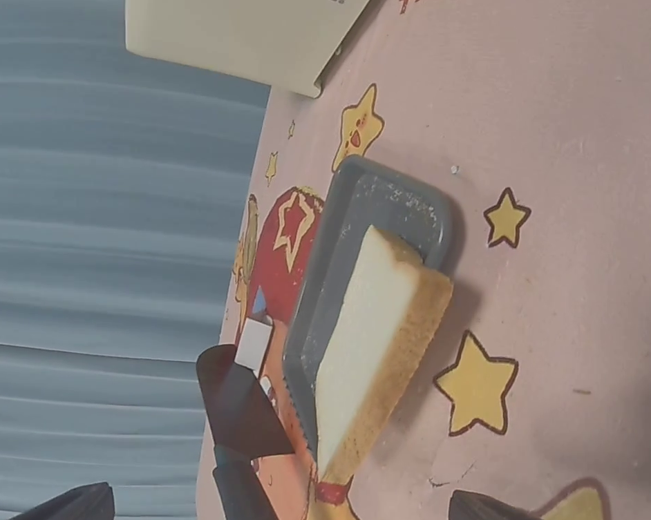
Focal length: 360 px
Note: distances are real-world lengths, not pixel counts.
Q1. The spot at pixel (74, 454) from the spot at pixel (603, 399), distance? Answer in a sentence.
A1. They're about 175.5 cm apart.

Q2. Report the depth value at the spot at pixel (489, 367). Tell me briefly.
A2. Maybe 11.4 cm.

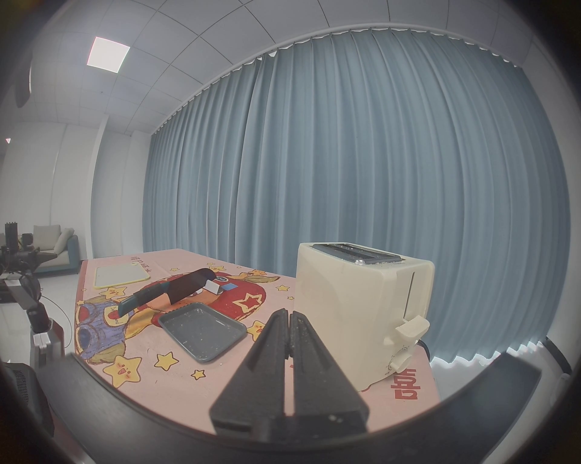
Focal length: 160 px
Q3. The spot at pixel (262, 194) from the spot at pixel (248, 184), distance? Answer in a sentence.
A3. They're about 15.9 cm apart.

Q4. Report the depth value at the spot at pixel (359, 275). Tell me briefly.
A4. Maybe 15.3 cm.

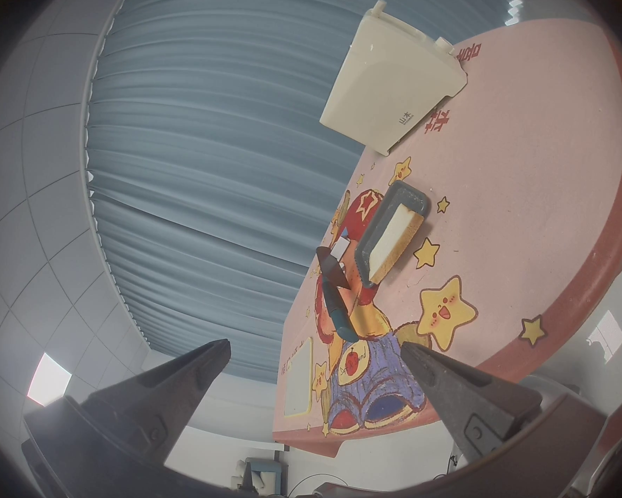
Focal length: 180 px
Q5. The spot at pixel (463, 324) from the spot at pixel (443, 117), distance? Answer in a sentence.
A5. They're about 27.5 cm apart.

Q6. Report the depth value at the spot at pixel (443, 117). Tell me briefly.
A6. Maybe 19.1 cm.

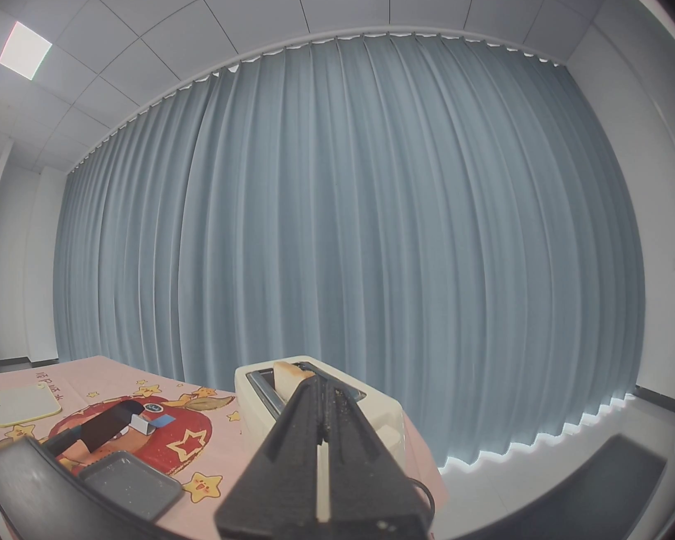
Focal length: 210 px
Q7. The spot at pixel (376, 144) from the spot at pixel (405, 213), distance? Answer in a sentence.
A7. They're about 40.0 cm apart.

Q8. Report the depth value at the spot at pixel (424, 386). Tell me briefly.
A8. Maybe 91.1 cm.

